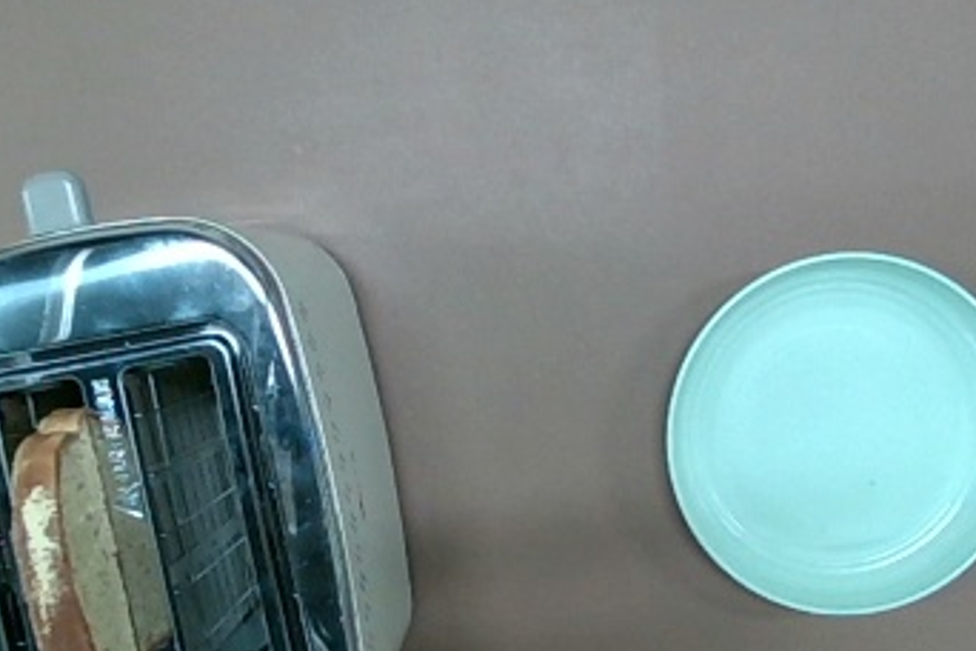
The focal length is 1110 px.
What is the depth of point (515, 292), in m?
0.610
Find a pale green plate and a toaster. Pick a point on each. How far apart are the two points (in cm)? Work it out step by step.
Pale green plate: pixel (846, 421), depth ≈ 61.2 cm
Toaster: pixel (212, 349), depth ≈ 43.0 cm
Difference in the image plane ≈ 29.8 cm
Depth difference = 61.2 − 43.0 = 18.2 cm
Distance = √(difference in the image plane² + depth difference²) = √(29.8² + 18.2²) = 34.9 cm
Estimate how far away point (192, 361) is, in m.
0.443
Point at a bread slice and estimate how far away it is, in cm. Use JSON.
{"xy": [92, 578], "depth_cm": 40.3}
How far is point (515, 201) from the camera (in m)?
0.605
